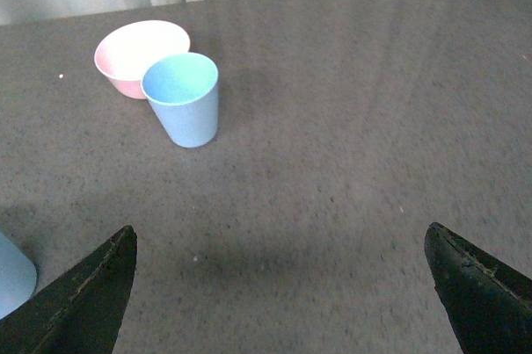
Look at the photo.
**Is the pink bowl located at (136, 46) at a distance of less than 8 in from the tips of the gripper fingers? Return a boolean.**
false

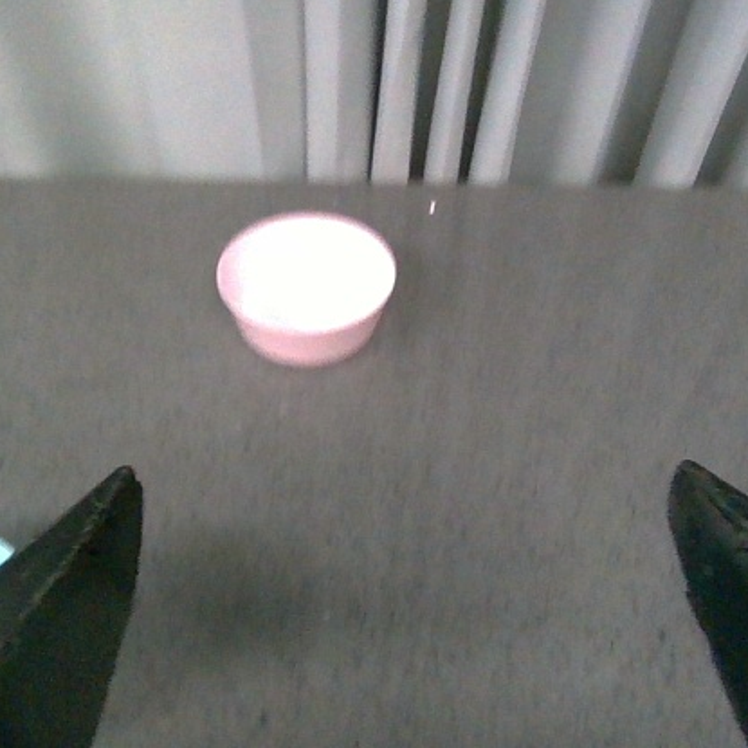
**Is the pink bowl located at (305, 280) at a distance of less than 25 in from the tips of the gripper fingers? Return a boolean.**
true

